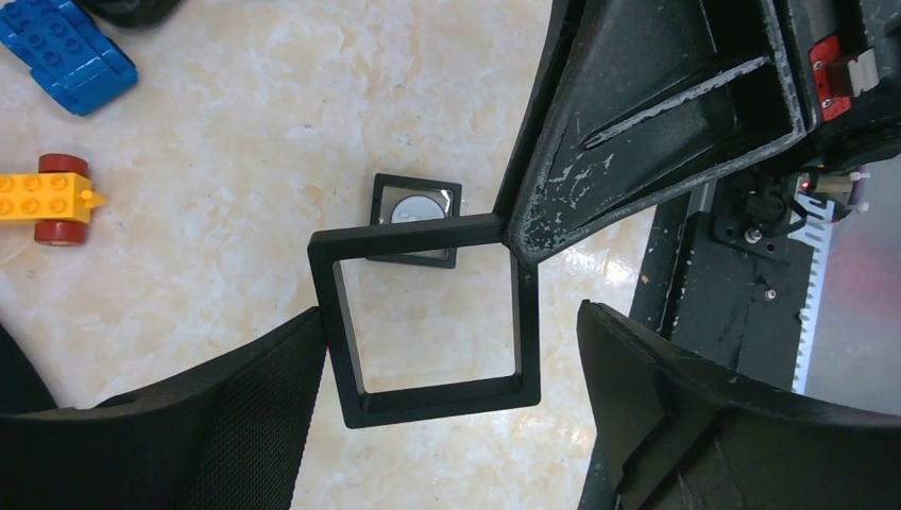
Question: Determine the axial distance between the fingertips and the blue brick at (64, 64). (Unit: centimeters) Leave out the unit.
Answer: 22.4

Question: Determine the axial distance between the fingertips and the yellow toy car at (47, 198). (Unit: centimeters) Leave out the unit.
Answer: 14.6

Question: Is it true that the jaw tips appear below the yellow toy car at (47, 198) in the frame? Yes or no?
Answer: yes

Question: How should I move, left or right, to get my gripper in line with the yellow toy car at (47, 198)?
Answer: left

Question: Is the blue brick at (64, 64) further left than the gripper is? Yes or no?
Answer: yes

